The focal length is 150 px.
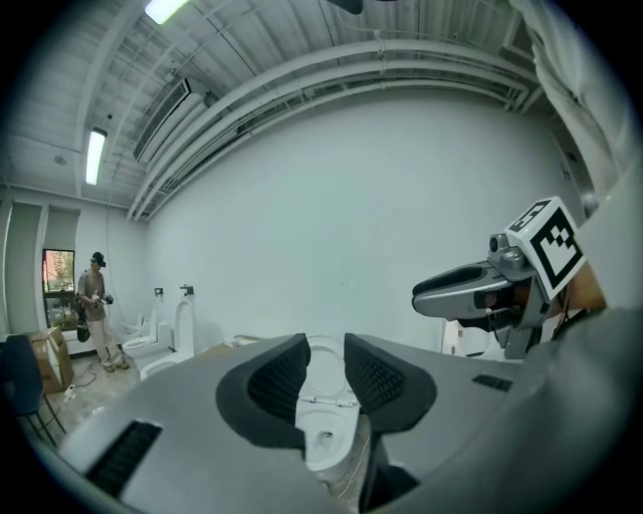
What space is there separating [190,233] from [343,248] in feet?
5.767

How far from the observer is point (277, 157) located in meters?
1.124

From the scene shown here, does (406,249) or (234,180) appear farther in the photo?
(234,180)

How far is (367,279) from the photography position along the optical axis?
34.82 inches

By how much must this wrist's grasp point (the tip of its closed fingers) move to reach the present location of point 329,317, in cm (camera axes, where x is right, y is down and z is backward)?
(2.3, 33.4, -82.5)

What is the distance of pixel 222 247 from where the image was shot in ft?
4.056

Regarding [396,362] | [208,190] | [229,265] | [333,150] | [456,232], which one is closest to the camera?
[396,362]

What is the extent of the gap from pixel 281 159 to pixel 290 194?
37.1cm

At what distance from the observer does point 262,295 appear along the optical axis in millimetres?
1082

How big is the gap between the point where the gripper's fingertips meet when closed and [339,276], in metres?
0.829

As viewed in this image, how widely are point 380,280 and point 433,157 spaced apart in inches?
36.65

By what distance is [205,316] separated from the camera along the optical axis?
1286 mm

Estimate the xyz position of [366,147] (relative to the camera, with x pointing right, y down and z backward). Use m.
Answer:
(0.300, -0.794, -0.925)

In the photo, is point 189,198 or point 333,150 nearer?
point 333,150

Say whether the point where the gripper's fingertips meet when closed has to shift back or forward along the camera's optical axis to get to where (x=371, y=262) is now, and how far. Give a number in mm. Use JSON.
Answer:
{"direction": "forward", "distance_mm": 775}

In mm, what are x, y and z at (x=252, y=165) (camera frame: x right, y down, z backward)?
(-661, -858, -1200)

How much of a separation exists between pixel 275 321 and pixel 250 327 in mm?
272

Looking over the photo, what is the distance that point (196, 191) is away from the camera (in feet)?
4.774

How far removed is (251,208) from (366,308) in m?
1.158

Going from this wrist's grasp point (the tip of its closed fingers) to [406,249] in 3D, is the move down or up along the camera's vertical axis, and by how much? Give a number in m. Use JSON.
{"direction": "up", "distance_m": 0.102}

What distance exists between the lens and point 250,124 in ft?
3.765

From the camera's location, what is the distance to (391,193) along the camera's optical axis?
0.870 metres

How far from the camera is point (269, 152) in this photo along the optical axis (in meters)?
1.155

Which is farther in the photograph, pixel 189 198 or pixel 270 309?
pixel 189 198

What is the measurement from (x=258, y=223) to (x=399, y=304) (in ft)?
3.771

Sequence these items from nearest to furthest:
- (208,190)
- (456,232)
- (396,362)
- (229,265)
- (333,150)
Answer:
(396,362), (456,232), (333,150), (229,265), (208,190)

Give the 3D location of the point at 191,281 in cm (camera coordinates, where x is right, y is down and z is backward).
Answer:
(-148.6, 26.9, -137.0)
